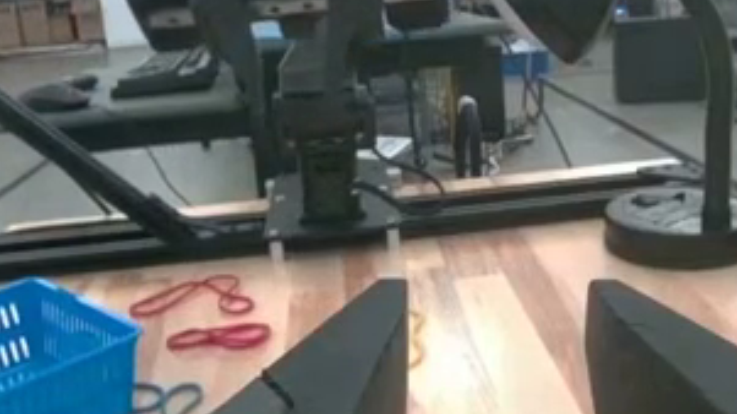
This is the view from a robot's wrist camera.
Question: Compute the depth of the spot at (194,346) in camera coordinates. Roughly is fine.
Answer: 0.58 m

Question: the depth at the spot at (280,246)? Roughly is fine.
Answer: 0.73 m

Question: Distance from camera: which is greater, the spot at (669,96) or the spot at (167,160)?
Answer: The spot at (669,96)

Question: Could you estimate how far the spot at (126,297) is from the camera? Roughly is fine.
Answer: 0.68 m

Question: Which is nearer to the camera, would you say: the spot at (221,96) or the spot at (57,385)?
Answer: The spot at (57,385)

